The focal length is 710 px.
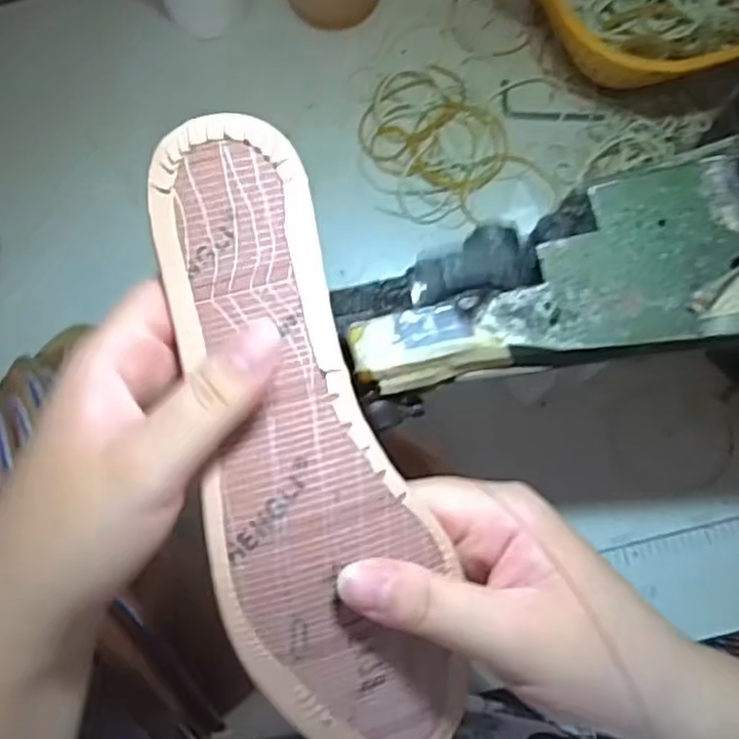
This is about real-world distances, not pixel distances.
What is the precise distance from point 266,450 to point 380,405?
0.227 ft

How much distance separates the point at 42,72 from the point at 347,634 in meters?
0.443

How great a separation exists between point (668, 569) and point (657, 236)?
0.249 meters

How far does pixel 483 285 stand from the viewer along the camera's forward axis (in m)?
0.267

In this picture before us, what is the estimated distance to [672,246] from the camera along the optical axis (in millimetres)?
278

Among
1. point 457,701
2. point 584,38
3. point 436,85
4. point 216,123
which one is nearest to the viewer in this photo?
point 216,123

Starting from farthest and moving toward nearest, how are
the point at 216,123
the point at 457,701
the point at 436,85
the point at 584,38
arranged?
the point at 436,85 > the point at 584,38 > the point at 457,701 > the point at 216,123

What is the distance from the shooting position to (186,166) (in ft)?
0.762

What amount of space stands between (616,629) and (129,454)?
0.166m

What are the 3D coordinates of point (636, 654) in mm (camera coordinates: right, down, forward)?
(86, 93, 243)

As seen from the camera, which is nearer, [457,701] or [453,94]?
[457,701]

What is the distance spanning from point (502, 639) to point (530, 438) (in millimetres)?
235

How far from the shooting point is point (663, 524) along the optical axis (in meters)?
0.449

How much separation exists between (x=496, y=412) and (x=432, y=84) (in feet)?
0.713

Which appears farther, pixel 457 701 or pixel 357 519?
pixel 457 701

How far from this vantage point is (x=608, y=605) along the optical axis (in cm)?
24.2

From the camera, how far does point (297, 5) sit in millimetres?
468

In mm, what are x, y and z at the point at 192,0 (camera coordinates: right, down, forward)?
(-113, -235, 439)

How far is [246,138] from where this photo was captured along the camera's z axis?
236 millimetres

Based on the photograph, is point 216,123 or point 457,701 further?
point 457,701

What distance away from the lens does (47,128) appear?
0.486 meters

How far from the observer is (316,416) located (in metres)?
0.240

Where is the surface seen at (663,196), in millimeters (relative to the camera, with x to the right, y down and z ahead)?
(112, -67, 280)
